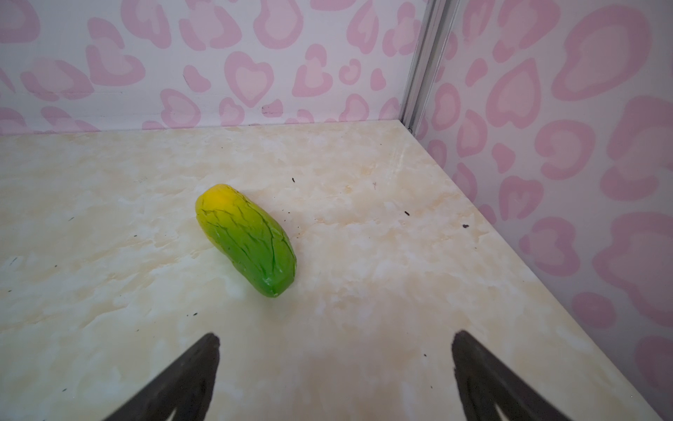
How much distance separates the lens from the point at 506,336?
0.628 feet

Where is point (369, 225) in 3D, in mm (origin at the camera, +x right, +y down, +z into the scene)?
(39, 16, 261)

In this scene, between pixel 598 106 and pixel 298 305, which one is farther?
pixel 598 106

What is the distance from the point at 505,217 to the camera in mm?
326

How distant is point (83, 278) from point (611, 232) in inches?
18.70

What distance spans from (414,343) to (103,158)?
407mm

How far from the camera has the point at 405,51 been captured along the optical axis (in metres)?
0.403

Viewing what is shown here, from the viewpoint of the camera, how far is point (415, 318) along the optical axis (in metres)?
0.196

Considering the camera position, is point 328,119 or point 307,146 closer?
point 307,146

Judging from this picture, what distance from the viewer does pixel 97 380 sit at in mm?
150

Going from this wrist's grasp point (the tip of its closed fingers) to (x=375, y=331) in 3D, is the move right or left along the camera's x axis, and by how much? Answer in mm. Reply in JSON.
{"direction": "right", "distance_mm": 33}

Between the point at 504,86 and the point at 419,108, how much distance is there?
164 mm

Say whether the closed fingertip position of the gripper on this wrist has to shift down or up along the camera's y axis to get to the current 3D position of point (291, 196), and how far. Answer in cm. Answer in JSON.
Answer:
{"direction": "up", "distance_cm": 6.5}

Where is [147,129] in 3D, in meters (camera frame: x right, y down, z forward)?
(-0.278, -0.112, 0.351)

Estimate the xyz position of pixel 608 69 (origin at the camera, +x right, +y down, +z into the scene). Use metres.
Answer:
(0.250, -0.120, 0.215)

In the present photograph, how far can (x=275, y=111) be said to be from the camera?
41.8cm

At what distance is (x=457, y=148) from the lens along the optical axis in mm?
391

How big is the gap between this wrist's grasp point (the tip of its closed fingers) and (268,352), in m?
0.099

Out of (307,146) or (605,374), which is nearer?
(605,374)

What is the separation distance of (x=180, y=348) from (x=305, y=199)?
0.564ft

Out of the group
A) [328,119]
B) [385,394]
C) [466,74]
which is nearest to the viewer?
[385,394]

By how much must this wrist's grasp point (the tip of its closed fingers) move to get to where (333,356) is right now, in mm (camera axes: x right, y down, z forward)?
(0, 49, 77)

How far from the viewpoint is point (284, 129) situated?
0.387m

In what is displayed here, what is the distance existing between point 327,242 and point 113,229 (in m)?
0.208

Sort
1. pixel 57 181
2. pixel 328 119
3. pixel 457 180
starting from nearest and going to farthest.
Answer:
pixel 57 181, pixel 457 180, pixel 328 119

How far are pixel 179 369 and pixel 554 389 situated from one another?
23.9 cm

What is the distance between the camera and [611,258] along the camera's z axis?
228 mm
